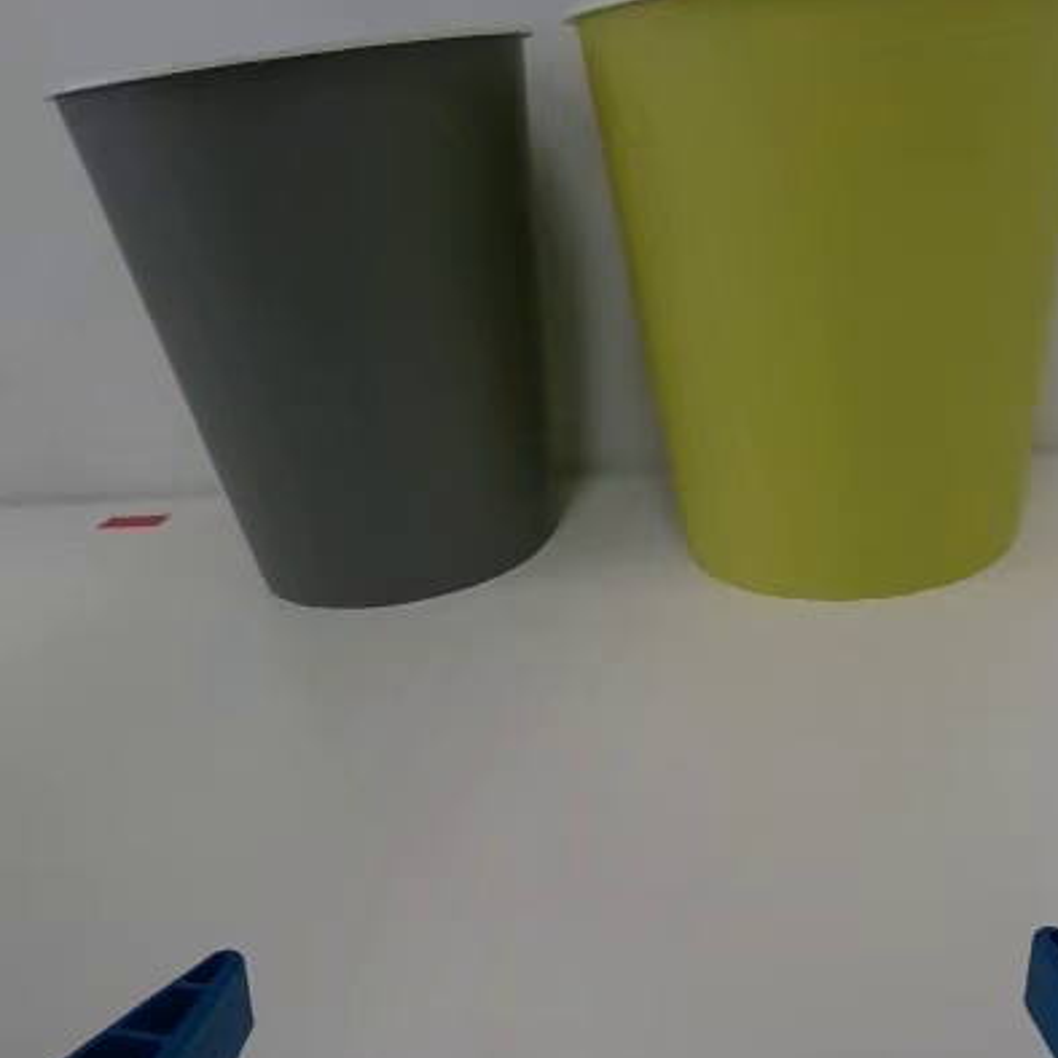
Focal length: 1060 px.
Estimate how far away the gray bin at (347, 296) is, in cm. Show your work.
True size ≈ 22.7 cm
Edges: (286, 58), (353, 605)
Size in pixels = √((353 − 286)² + (605 − 58)²) = 551 px
Distance = focal length × true size / size in pixels = 1060 × 22.7 / 551 = 43.7 cm
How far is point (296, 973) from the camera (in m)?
0.292
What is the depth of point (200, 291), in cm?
41.2
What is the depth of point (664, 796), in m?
0.345
